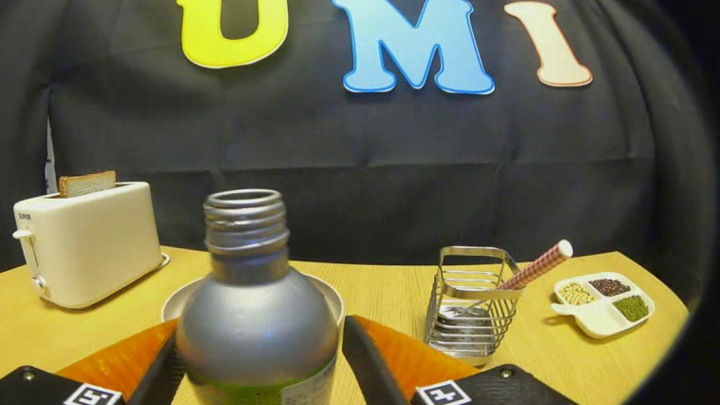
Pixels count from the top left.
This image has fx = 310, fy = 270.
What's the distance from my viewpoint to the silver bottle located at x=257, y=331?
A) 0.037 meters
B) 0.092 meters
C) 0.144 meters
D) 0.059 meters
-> B
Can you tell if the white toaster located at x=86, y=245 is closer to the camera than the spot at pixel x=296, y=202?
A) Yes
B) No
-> A
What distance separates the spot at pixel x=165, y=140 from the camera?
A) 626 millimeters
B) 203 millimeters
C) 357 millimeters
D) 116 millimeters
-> A
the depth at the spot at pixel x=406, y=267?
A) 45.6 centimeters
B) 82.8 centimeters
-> A
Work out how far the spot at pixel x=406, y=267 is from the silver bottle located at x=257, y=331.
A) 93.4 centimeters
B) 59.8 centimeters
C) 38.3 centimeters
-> C
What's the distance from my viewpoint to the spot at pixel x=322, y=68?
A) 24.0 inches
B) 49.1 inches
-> A
